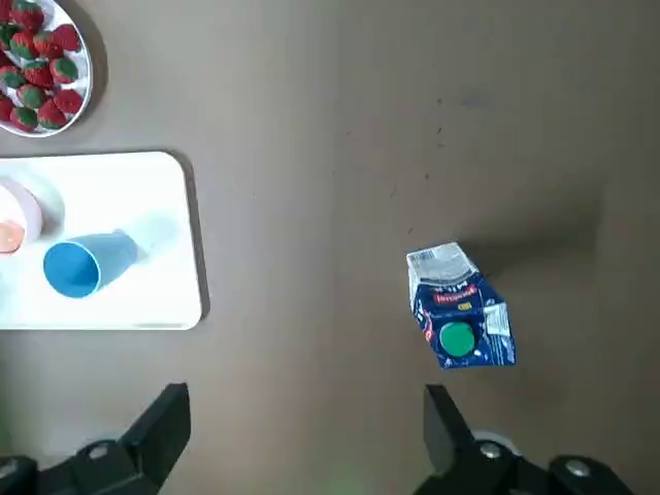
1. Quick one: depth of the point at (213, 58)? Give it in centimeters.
51.6 centimeters
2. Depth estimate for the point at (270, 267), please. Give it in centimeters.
58.4 centimeters
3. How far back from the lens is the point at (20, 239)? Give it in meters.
0.570 meters
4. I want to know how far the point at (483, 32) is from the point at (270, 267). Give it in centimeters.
41.2 centimeters
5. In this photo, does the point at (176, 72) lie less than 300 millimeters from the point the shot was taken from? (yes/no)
no
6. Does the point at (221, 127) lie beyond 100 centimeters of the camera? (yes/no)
no
